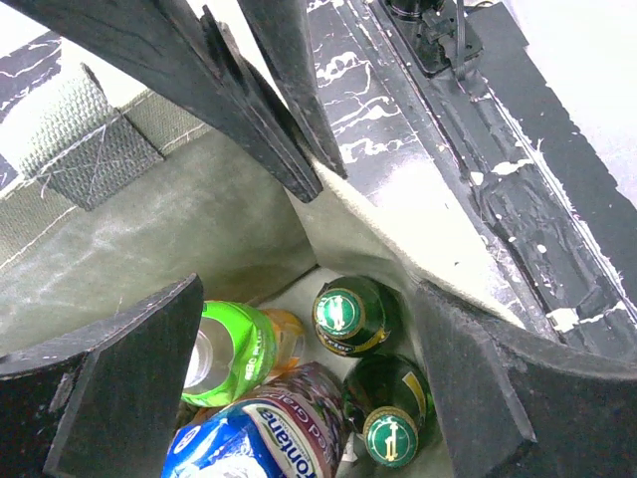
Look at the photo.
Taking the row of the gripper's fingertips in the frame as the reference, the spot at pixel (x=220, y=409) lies below it.
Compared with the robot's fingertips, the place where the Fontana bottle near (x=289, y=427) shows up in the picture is lower.
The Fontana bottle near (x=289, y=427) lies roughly 10cm from the fingertips.
